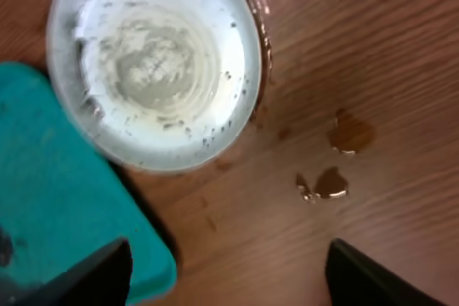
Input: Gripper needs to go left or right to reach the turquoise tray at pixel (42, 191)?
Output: Left!
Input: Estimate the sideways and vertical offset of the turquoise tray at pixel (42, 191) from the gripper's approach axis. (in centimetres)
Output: The in-plane displacement from the gripper axis to the turquoise tray at pixel (42, 191) amounts to 22.1 centimetres to the left and 10.6 centimetres down.
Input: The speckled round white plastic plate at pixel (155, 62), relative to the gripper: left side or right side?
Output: Going by the photo, left.
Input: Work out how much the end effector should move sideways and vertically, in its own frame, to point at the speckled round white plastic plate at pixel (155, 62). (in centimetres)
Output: You'd move 6.4 centimetres to the left and 4.3 centimetres up.
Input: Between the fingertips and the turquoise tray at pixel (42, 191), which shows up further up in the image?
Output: The turquoise tray at pixel (42, 191) is further up in the image.
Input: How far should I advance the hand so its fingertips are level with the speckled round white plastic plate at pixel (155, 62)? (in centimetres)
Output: It's 17.8 centimetres.
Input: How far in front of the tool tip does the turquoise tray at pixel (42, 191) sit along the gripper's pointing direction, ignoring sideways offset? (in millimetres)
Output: Looks like 201 millimetres.
